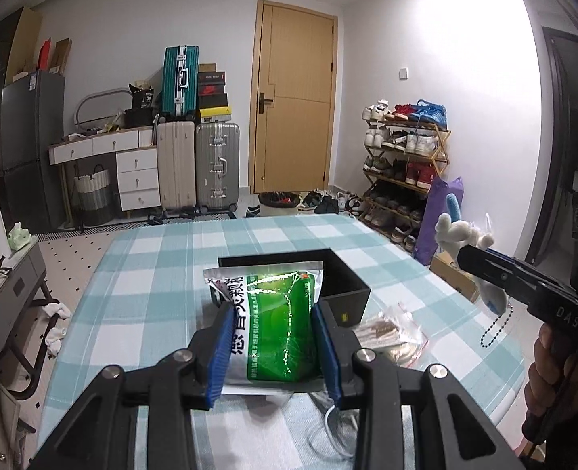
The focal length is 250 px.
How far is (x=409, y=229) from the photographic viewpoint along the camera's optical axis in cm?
160.7

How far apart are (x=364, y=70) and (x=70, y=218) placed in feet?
10.091

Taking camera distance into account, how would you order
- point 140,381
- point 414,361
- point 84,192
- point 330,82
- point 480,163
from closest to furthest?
point 140,381 < point 414,361 < point 480,163 < point 84,192 < point 330,82

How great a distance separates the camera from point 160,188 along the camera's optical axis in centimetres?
173.3

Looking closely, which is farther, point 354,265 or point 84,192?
point 84,192

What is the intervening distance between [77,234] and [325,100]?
2705 millimetres

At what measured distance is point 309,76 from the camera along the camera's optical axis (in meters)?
2.231

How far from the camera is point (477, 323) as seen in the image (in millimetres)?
326

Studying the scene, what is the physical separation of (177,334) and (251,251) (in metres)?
0.260

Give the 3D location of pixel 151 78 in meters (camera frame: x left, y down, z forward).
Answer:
(1.198, -1.426, 1.644)

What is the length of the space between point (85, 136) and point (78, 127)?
1.445 ft

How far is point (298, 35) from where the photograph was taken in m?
1.979

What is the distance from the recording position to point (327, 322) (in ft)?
0.331

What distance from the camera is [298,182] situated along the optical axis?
271.3 centimetres

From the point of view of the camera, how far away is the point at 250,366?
0.100m

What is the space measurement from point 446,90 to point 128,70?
256.6 centimetres

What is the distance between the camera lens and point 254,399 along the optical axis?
213mm

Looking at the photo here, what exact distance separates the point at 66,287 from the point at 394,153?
7.760 feet

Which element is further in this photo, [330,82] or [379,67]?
[330,82]

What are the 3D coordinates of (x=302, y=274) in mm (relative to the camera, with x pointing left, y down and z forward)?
(-8, 22, 138)

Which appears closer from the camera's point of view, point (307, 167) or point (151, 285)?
point (151, 285)

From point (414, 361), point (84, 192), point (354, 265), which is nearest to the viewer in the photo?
point (414, 361)

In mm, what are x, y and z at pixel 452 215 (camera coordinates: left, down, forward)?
(-124, -16, 158)
